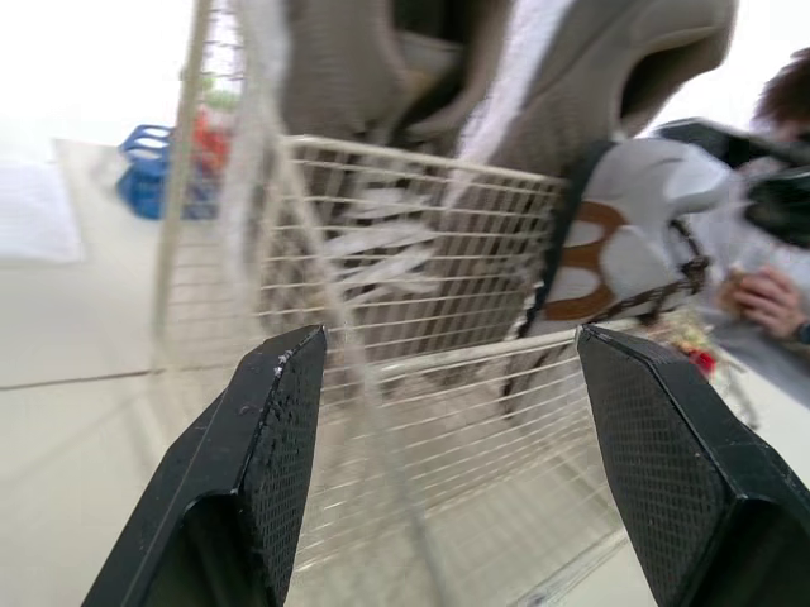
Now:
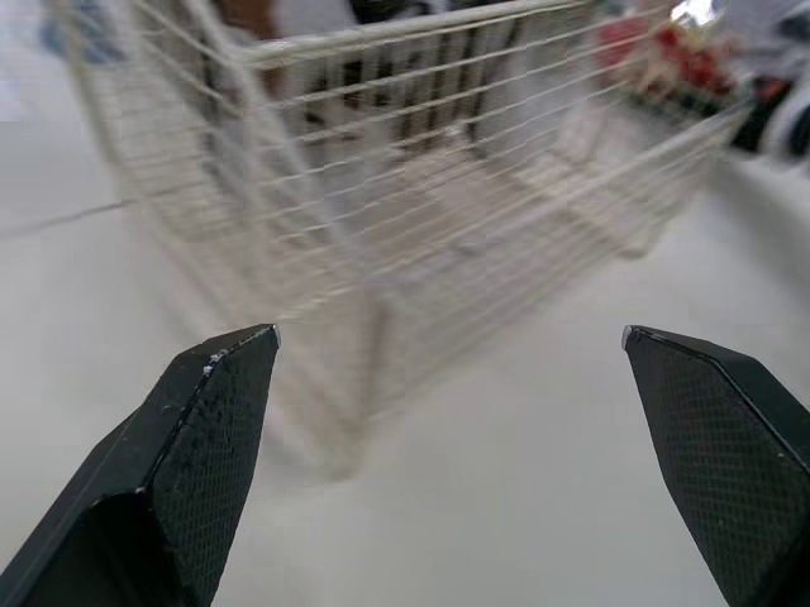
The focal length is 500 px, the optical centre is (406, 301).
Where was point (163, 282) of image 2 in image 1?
hidden
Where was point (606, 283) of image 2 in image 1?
[610, 563]
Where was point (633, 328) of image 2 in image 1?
on the gripper
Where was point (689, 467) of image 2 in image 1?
on the gripper
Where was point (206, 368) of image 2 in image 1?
on the gripper
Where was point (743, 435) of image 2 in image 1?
on the gripper
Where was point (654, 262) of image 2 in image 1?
hidden
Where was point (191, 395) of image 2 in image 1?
on the gripper
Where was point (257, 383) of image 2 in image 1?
on the gripper
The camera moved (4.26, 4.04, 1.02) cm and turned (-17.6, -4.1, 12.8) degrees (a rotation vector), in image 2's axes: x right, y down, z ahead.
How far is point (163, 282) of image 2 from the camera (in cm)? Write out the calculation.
Same point in image 1: hidden, so can't triangulate
Depth by eye ≈ 25.6 cm
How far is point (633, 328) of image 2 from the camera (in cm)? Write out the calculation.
Same point in image 1: it moves with the camera, so can't triangulate
Depth by eye ≈ 10.1 cm
